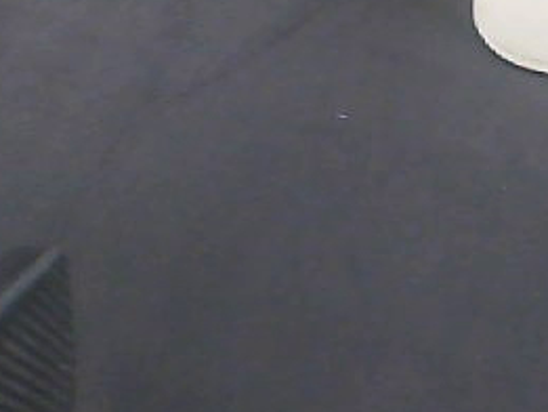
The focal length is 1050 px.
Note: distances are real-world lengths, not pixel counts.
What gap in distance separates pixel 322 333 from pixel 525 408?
2.99 inches

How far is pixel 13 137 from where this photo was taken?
44.1 cm

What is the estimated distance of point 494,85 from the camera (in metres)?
0.444

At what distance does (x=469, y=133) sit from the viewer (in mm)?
432

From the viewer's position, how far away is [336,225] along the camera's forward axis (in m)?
0.413

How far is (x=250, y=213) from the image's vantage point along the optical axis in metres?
0.418

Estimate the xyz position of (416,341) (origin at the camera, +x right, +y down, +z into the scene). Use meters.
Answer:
(0.052, 0.048, 0.387)

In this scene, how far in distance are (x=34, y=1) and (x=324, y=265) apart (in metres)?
0.187

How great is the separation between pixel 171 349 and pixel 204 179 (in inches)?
2.79

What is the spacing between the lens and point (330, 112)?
440 mm

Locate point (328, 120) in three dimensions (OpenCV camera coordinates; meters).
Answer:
(0.023, -0.035, 0.439)

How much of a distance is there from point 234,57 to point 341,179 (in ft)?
0.256

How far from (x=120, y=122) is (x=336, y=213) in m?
0.099

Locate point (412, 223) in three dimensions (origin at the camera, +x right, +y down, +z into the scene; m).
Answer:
(0.054, 0.007, 0.411)

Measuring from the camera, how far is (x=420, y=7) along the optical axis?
469mm

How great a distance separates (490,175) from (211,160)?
113 millimetres

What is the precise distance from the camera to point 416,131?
1.422 ft

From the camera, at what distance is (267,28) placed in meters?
0.466
